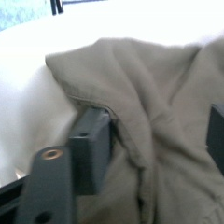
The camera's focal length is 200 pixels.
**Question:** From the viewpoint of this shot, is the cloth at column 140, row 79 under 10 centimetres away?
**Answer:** No

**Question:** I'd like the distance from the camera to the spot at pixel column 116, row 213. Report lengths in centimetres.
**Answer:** 12 centimetres

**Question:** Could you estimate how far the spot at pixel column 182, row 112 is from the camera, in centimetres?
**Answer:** 17 centimetres

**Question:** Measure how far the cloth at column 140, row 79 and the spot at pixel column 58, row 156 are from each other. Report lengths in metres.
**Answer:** 0.11 metres

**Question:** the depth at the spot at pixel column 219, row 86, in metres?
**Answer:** 0.18 metres

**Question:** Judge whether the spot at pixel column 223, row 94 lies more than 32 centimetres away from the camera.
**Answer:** No

